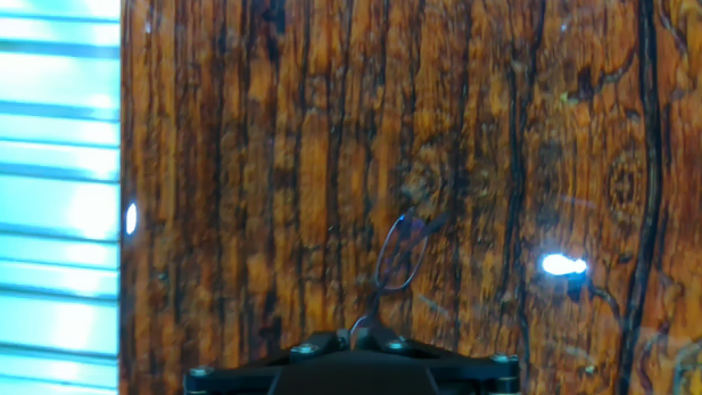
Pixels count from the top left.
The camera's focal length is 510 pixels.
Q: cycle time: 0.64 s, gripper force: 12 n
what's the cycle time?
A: the cycle time is 0.64 s.
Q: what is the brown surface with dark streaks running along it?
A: it looks like a glossy wooden surface, probably a tabletop.
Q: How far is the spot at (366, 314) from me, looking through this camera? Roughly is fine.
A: Approximately 33 centimetres.
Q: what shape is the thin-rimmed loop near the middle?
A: it's a narrow oval.
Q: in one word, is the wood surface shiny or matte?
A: shiny
